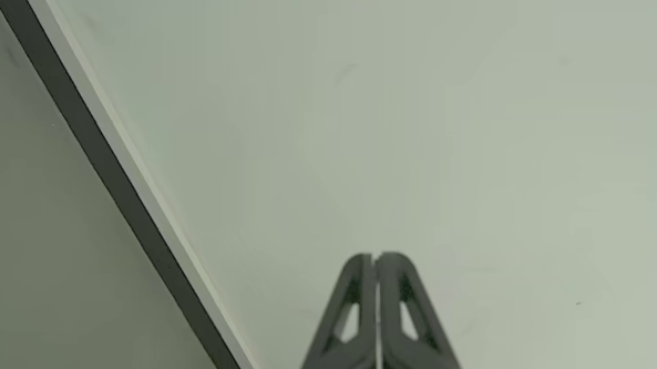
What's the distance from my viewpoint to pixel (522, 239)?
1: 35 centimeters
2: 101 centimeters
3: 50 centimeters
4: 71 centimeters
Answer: 4
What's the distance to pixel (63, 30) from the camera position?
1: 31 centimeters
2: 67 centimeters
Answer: 2
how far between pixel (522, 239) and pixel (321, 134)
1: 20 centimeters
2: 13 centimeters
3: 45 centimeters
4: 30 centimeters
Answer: 4
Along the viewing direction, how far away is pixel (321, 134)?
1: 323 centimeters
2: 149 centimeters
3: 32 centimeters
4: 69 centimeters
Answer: 4
